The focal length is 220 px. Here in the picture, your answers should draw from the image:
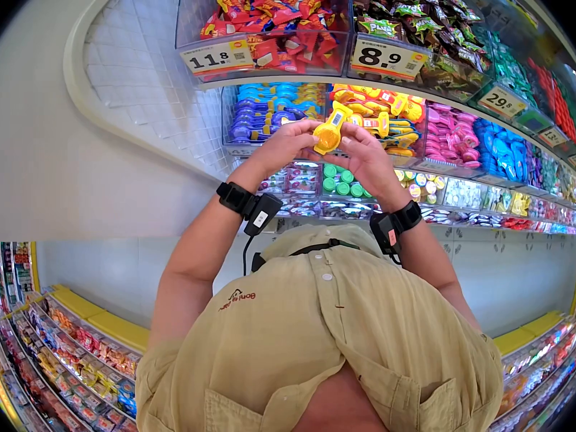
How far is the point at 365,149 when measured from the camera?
0.310m

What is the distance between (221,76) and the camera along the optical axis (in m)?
0.270

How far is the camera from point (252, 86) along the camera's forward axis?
46.6 cm

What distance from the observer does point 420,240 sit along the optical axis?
0.304 meters

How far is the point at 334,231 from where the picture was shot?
1.450 ft

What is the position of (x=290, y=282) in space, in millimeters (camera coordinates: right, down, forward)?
(3, 65, 210)

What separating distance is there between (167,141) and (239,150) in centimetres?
22.2

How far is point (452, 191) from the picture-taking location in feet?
2.092

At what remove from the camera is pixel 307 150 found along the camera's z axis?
0.371 m

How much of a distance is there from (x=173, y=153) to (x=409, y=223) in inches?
14.18

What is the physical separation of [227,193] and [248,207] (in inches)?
1.54

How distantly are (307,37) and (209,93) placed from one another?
0.783 ft

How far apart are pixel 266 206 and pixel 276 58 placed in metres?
0.218

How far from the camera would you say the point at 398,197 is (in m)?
0.310

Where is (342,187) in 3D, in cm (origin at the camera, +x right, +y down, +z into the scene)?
(16.7, -8.6, 65.7)

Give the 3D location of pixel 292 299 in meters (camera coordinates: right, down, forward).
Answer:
(0.005, 0.075, 0.191)

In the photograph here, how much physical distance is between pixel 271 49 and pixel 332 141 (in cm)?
18.0

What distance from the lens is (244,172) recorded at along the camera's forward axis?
31.7cm
